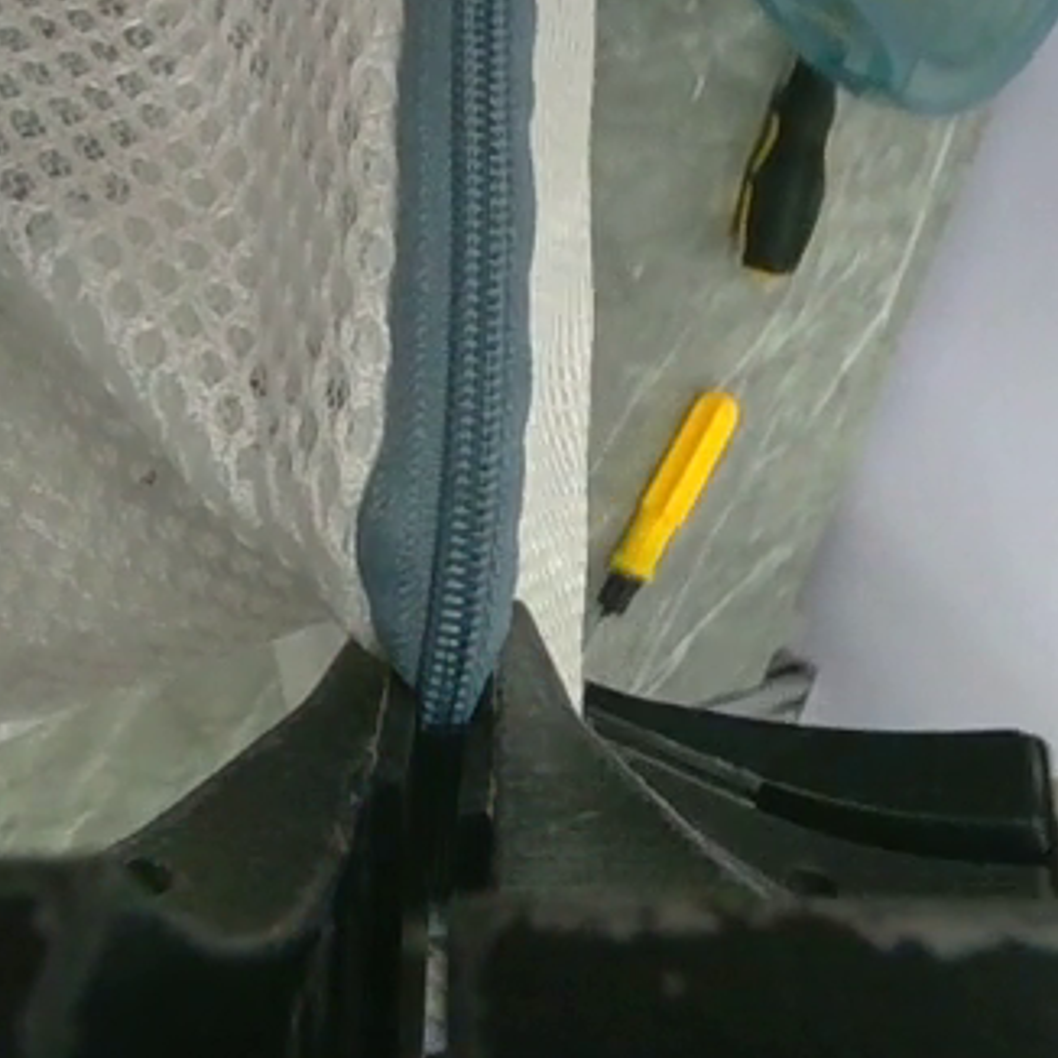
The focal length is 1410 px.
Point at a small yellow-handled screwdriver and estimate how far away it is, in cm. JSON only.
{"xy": [692, 452], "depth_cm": 57.3}
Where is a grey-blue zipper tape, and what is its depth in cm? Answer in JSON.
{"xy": [442, 494], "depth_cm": 10.4}
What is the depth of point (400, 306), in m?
0.11
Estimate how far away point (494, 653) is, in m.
0.11
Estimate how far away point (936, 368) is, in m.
0.76
